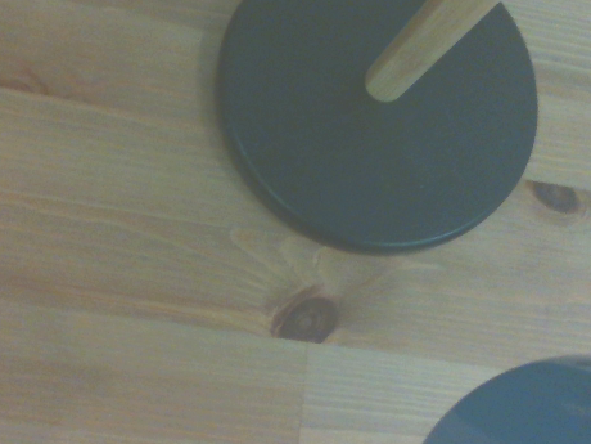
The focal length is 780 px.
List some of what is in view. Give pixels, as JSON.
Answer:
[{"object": "mug", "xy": [540, 438]}]

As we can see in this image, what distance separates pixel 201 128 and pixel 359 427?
15.1 cm

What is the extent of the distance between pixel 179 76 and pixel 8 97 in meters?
0.077

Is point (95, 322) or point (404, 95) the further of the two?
point (404, 95)

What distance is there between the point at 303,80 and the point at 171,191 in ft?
0.260

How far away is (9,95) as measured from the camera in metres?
0.339

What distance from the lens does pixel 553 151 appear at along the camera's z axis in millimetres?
397

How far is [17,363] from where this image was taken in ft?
1.041

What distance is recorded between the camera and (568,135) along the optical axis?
401 millimetres

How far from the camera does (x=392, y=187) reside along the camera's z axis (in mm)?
356

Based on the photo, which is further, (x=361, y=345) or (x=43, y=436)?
(x=361, y=345)

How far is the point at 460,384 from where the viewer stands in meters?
0.360

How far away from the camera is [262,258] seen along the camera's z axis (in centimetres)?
35.1

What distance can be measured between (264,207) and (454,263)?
0.094 meters

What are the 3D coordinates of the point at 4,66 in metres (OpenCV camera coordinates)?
(-0.130, -0.070, 0.341)

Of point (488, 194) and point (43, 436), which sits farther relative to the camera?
point (488, 194)

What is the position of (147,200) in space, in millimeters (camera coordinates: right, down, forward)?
(-66, -10, 344)

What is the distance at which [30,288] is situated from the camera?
324mm
